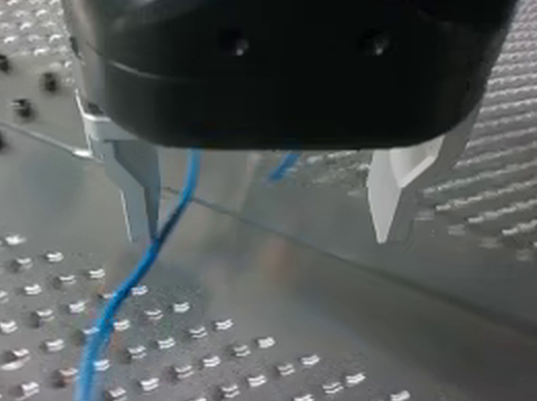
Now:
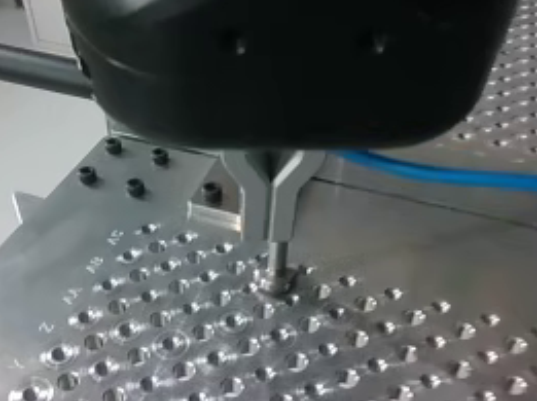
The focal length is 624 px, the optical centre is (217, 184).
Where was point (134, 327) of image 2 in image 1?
out of view
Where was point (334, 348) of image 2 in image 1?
out of view
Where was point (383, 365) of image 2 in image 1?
out of view
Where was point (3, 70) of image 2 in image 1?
out of view
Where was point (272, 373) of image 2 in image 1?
out of view
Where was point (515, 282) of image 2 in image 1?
out of view
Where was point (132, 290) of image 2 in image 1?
out of view
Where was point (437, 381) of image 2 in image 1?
out of view
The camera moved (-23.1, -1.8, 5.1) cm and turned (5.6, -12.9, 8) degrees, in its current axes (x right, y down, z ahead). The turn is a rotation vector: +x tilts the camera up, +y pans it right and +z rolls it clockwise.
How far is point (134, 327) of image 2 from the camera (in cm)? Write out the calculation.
In image 1: out of view, so can't triangulate
Estimated depth ≈ 26.4 cm
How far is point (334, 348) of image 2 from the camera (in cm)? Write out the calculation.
In image 1: out of view, so can't triangulate
Estimated depth ≈ 25.4 cm
